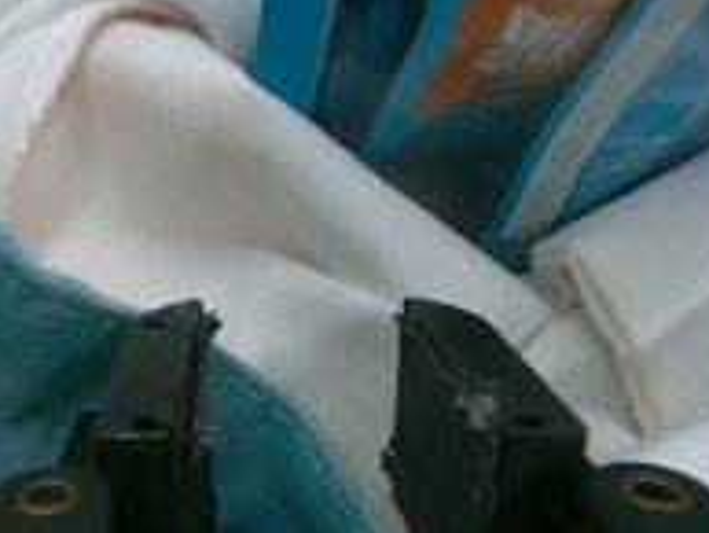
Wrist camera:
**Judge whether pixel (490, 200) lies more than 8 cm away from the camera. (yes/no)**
Yes

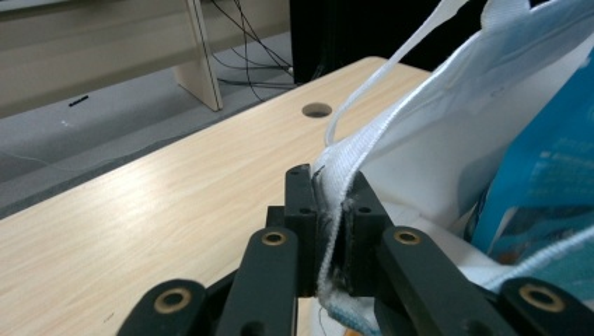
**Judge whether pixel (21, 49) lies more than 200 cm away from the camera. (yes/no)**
No

